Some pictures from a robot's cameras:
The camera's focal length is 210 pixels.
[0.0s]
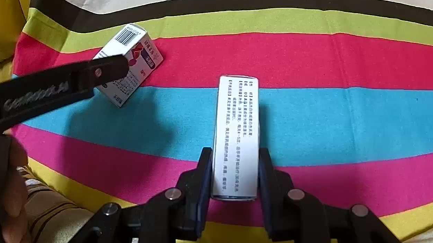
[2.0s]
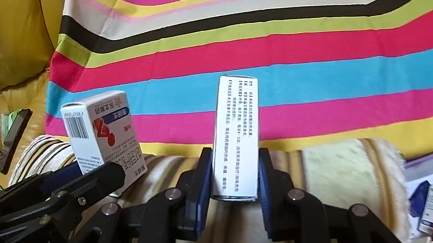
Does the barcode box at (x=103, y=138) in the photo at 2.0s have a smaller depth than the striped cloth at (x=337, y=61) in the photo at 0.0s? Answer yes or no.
Yes

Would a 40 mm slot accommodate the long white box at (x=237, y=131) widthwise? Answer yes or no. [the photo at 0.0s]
Yes

